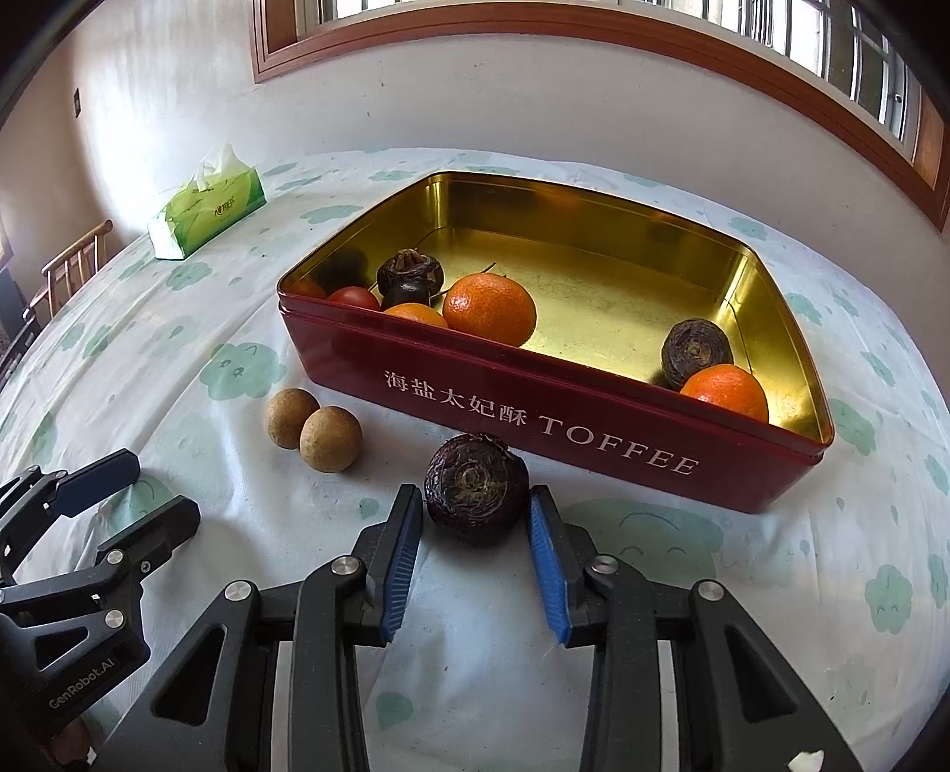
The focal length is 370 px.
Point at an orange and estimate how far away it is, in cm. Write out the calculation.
Pixel: (493, 306)
Edges: (447, 293), (536, 319)
Span in the image = sqrt((536 - 447)^2 + (319 - 293)^2) = 93 px
Real span ≈ 4.1 cm
Distance from the camera = focal length * real span / span in the image = 370 * 4.1 / 93 = 16.3 cm
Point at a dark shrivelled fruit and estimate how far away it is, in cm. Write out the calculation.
Pixel: (476, 483)
Edges: (436, 452), (514, 524)
Span in the image = sqrt((514 - 436)^2 + (524 - 452)^2) = 106 px
Real span ≈ 3.4 cm
Distance from the camera = focal length * real span / span in the image = 370 * 3.4 / 106 = 11.9 cm
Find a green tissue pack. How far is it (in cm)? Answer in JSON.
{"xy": [225, 191], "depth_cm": 29.1}
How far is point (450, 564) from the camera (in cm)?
11.5
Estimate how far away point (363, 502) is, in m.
0.129
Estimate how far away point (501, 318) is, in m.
0.149
